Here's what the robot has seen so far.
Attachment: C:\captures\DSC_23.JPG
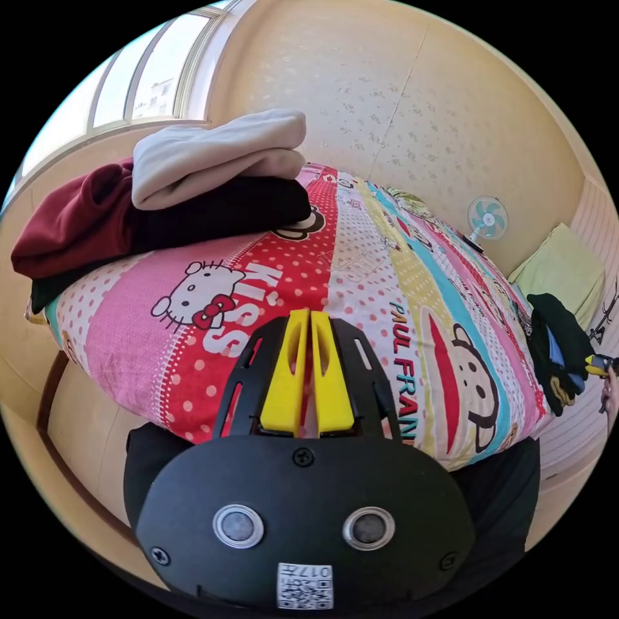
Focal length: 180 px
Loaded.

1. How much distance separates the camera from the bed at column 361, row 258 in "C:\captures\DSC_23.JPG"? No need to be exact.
Close to 0.30 m.
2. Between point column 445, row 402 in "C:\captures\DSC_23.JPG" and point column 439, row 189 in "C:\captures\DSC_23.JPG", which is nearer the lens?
Pretty sure it's point column 445, row 402 in "C:\captures\DSC_23.JPG".
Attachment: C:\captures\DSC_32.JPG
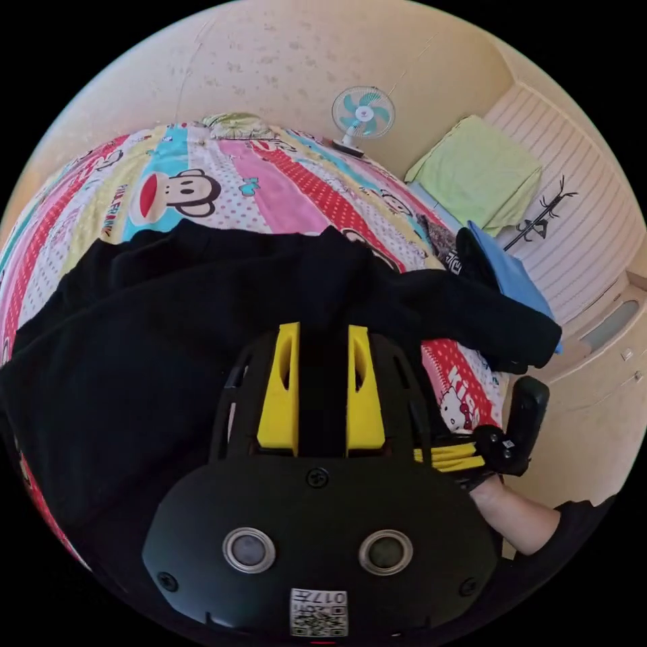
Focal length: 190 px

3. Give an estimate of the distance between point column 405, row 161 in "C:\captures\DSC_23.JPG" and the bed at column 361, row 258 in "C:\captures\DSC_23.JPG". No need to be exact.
Best guess: 1.51 m.
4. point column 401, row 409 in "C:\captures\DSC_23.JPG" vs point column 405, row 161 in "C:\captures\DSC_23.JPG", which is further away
Point column 405, row 161 in "C:\captures\DSC_23.JPG", by depth.
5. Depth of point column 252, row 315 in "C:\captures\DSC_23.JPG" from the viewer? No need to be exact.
Around 0.16 m.
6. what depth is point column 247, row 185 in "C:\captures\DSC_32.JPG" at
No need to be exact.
It's 0.31 m away.
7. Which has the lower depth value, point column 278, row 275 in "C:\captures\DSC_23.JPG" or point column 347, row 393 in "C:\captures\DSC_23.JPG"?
Point column 347, row 393 in "C:\captures\DSC_23.JPG", I think.
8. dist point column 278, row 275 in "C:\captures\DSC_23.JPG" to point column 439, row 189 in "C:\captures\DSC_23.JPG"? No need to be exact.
About 1.76 m apart.
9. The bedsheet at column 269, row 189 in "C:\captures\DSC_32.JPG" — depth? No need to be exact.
0.32 m, roughly.
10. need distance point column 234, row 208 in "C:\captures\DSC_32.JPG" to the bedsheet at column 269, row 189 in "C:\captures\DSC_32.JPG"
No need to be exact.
approx 0.11 m
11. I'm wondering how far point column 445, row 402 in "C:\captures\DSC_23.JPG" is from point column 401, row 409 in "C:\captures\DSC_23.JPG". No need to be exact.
Estimated: 0.08 m.
